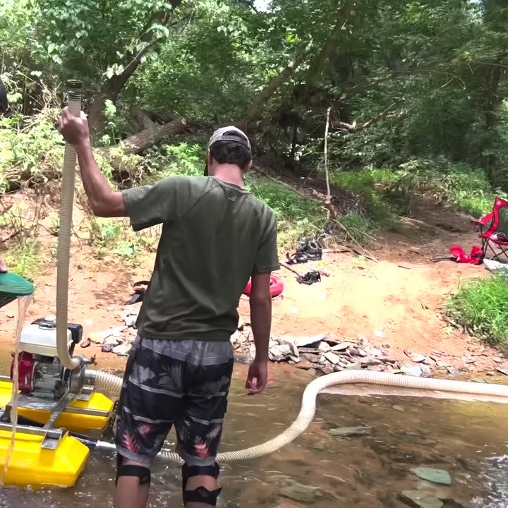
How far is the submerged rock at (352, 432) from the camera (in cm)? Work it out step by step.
Edges: (327, 432), (371, 430)
Actual span ≈ 31.0 cm
Span in the image = √((371 - 327)² + (432 - 430)²) = 44 px
Focal length ≈ 560 px
Depth = focal length × actual span / span in the image = 560 × 31.0 / 44 = 394.5 cm
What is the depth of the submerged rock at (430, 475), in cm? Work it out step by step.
Edges: (410, 470), (451, 478)
Actual span ≈ 25.4 cm
Span in the image = √((451 - 410)² + (478 - 470)²) = 42 px
Depth = focal length × actual span / span in the image = 560 × 25.4 / 42 = 338.7 cm
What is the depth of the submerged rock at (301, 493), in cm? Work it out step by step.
Edges: (281, 488), (320, 496)
Actual span ≈ 21.9 cm
Span in the image = √((320 - 281)² + (496 - 488)²) = 40 px
Depth = focal length × actual span / span in the image = 560 × 21.9 / 40 = 306.6 cm
